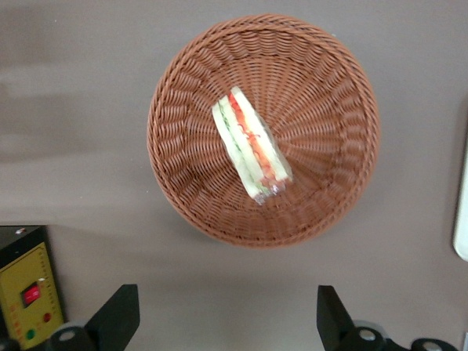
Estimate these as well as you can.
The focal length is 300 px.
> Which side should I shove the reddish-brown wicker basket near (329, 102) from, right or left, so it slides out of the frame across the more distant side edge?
right
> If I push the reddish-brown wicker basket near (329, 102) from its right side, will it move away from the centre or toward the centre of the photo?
toward the centre
